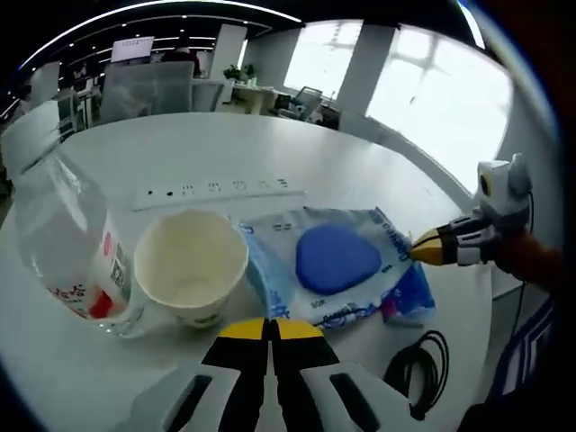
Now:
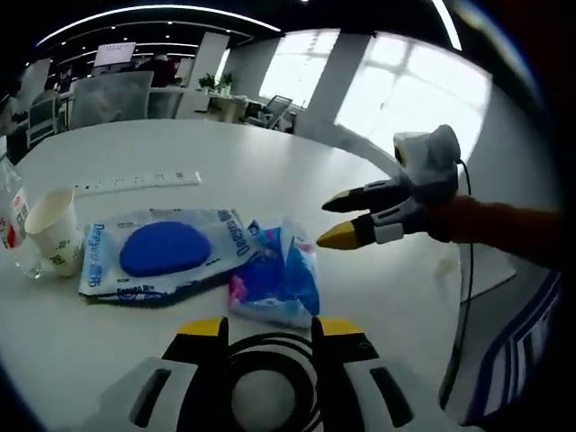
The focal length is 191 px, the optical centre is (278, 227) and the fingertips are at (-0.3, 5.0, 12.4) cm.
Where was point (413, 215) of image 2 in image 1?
[489, 242]
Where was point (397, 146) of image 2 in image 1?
[483, 175]
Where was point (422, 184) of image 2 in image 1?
[505, 214]
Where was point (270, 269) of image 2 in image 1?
[411, 278]
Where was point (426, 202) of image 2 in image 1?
[503, 231]
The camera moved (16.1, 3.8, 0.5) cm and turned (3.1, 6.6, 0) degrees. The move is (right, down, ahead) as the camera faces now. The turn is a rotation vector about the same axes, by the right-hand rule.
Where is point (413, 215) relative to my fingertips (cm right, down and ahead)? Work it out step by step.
Same point in image 1: (489, 242)
Lens distortion: too large to triangulate
Estimated depth ~ 17.1 cm
Right of the camera ~ 14.8 cm
Down from the camera ~ -1.3 cm
Offset = (right, down, depth) - fingertips = (14.8, -1.3, 17.1) - (-0.3, 5.0, 12.4) = (15.1, -6.3, 4.7) cm
Would closing now pinch that exact spot? no
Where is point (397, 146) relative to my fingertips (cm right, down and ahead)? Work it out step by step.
Same point in image 1: (483, 175)
Lens distortion: too large to triangulate
Estimated depth ~ 16.5 cm
Right of the camera ~ 12.9 cm
Down from the camera ~ -8.8 cm
Offset = (right, down, depth) - fingertips = (12.9, -8.8, 16.5) - (-0.3, 5.0, 12.4) = (13.2, -13.8, 4.1) cm
Would closing now pinch that exact spot? no
